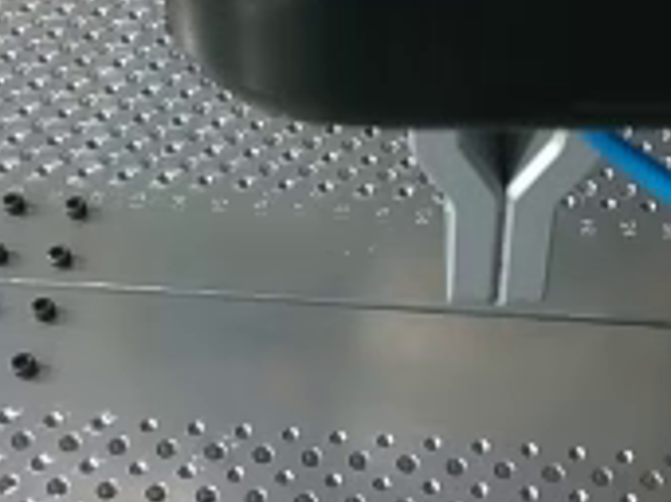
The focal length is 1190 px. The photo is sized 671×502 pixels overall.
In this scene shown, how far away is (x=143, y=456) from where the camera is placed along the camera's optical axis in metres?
0.499

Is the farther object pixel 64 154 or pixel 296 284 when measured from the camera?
pixel 64 154

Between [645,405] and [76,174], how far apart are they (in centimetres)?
29.6

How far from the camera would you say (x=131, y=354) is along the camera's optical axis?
1.742 ft

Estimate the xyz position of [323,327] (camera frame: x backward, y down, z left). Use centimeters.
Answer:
(-53.7, 3.4, 0.5)

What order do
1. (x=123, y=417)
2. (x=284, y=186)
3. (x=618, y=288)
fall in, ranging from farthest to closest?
(x=284, y=186) → (x=618, y=288) → (x=123, y=417)

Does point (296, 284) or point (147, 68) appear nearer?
point (296, 284)

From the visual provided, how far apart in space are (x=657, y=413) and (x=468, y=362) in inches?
3.28

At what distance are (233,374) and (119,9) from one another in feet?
0.842

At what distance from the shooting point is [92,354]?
0.532 metres

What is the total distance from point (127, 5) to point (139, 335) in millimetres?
228

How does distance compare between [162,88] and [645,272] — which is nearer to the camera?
[645,272]

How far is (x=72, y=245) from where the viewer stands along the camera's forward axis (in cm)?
57.0

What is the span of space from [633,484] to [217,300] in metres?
0.201

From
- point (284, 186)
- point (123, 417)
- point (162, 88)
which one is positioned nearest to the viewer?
point (123, 417)

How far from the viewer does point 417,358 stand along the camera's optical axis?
20.64 inches

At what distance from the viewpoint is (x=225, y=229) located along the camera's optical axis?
575 millimetres

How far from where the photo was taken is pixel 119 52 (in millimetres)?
654

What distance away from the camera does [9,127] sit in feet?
2.038

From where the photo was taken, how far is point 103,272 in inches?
22.03

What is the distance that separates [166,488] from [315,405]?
0.230 feet

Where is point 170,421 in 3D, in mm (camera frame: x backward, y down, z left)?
(-509, 72, 69)

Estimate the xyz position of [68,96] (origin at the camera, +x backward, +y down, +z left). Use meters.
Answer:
(-0.634, -0.082, 0.140)
